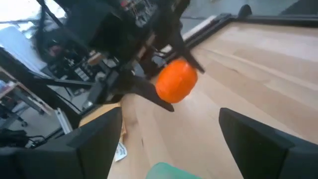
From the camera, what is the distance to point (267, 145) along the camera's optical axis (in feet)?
0.22

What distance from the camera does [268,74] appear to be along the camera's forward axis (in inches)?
13.37

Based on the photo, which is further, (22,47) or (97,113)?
(22,47)

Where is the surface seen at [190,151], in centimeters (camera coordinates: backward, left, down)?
(-30.2, -6.0, 12.0)

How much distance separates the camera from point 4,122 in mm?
3343

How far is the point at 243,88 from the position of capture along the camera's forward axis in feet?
1.14

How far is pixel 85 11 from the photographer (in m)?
0.17

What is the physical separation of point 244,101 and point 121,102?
41.3cm

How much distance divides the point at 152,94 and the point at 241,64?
0.995 feet

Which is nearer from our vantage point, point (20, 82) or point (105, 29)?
point (105, 29)

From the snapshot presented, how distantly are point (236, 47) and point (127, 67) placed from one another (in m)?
0.39

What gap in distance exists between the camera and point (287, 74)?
314 millimetres

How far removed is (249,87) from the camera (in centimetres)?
34.2

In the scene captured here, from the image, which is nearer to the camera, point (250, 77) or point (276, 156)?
point (276, 156)

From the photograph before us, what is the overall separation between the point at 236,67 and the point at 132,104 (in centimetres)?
33.0

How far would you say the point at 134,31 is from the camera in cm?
20.5

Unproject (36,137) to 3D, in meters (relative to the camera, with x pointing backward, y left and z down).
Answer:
(-0.673, 0.521, 0.210)
